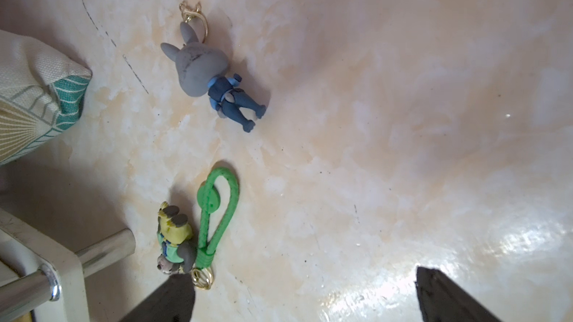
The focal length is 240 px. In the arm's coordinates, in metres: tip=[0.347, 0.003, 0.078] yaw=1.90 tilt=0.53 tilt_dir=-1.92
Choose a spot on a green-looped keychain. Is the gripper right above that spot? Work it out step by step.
Green-looped keychain: at (207, 194)
Spot straight below the gripper: (349, 223)
Offset right in the image ≈ -0.115 m
Offset up in the image ≈ 0.004 m
Image right, in the arm's axes = (cos(yaw), sin(yaw)) = (cos(1.90), sin(1.90)) = (-0.323, 0.946)
Image up, in the arm's axes = (-sin(yaw), cos(yaw)) = (-0.946, -0.323)
Move = offset right × image right + offset up × image up = -0.115 × (-0.323, 0.946) + 0.004 × (-0.946, -0.323) = (0.033, -0.110) m
Target = tip + move = (0.347, 0.003) + (0.033, -0.110) = (0.380, -0.107) m
Length of the move = √(0.033² + (-0.110)²) = 0.115 m
Lined up (within 0.02 m)? 0.115 ≥ 0.02, so no
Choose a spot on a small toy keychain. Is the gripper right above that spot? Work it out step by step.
Small toy keychain: at (200, 61)
Spot straight below the gripper: (349, 223)
Offset right in the image ≈ -0.086 m
Offset up in the image ≈ 0.094 m
Image right, in the arm's axes = (cos(yaw), sin(yaw)) = (cos(1.90), sin(1.90)) = (-0.323, 0.946)
Image up, in the arm's axes = (-sin(yaw), cos(yaw)) = (-0.946, -0.323)
Move = offset right × image right + offset up × image up = -0.086 × (-0.323, 0.946) + 0.094 × (-0.946, -0.323) = (-0.061, -0.112) m
Target = tip + move = (0.347, 0.003) + (-0.061, -0.112) = (0.286, -0.109) m
Length of the move = √((-0.061)² + (-0.112)²) = 0.128 m
Lined up (within 0.02 m)? 0.128 ≥ 0.02, so no
